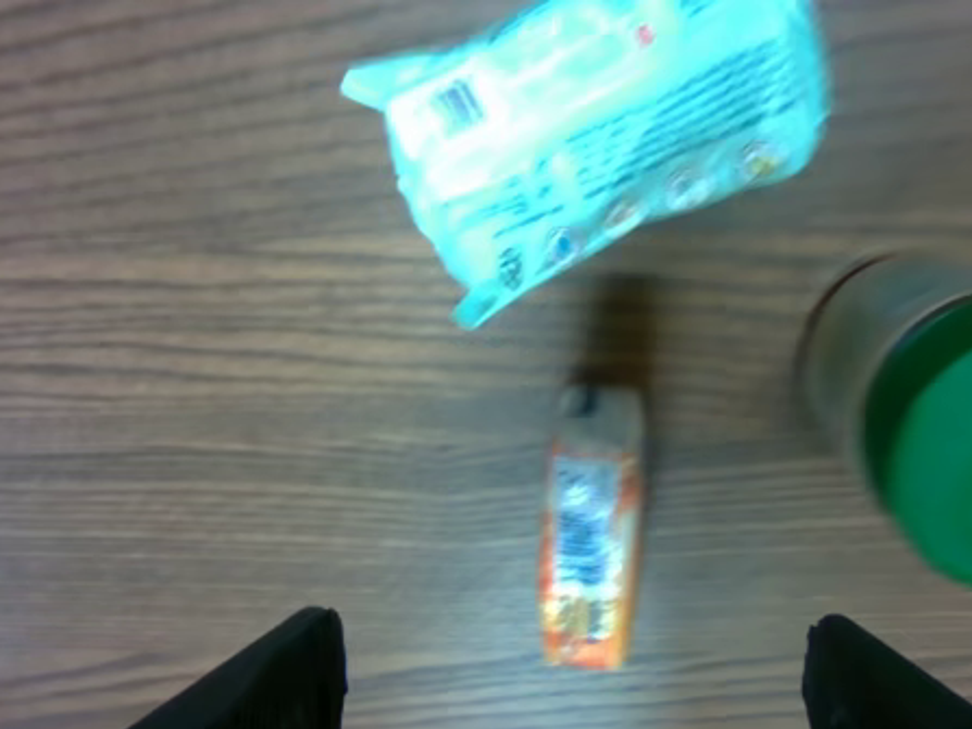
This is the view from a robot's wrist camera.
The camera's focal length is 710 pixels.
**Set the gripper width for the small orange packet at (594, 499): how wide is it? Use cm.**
about 2.7 cm

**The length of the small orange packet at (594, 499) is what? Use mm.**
about 83 mm

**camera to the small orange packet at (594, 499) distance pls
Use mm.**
about 187 mm

